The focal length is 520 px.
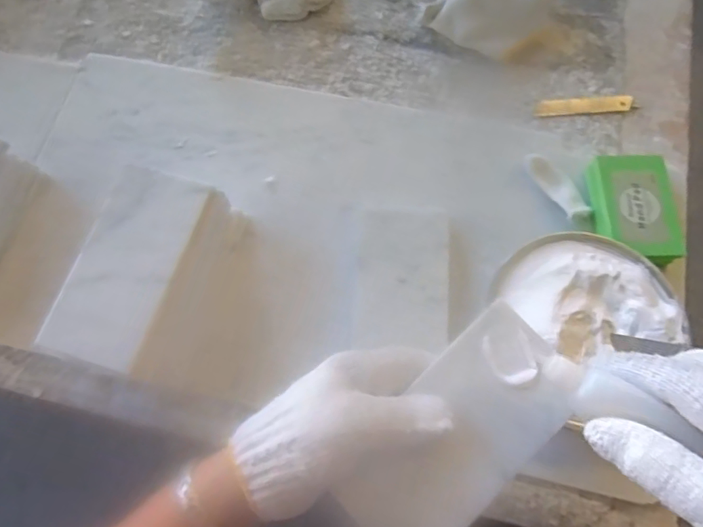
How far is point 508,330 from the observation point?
32.0cm

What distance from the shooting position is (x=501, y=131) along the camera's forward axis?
0.51 meters

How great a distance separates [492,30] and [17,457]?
4.177ft

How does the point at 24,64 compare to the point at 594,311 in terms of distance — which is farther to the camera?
the point at 24,64

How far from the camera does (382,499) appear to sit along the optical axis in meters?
0.30

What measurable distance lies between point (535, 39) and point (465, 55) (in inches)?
2.83

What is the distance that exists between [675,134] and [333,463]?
0.46 metres

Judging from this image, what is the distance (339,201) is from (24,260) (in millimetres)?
296

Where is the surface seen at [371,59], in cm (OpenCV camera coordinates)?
(2.1, -21.6, 54.0)

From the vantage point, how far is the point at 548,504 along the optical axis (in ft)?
1.35

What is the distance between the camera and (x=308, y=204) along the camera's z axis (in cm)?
48.9

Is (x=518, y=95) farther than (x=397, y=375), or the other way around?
(x=518, y=95)

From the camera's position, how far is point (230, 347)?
1.444 ft

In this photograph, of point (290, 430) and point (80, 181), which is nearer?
point (290, 430)

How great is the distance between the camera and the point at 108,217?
0.41 meters

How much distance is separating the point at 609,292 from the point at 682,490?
18.9 cm

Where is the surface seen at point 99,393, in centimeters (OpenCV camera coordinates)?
(-21.4, 11.0, 45.3)

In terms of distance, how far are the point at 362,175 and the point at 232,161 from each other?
126 millimetres

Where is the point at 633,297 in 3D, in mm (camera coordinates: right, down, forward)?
(219, 25, 409)

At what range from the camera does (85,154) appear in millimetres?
505

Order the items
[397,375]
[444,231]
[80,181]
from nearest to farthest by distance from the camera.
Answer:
[397,375], [444,231], [80,181]

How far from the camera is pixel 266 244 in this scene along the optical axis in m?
0.47

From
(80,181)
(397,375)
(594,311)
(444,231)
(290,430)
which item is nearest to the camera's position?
(290,430)
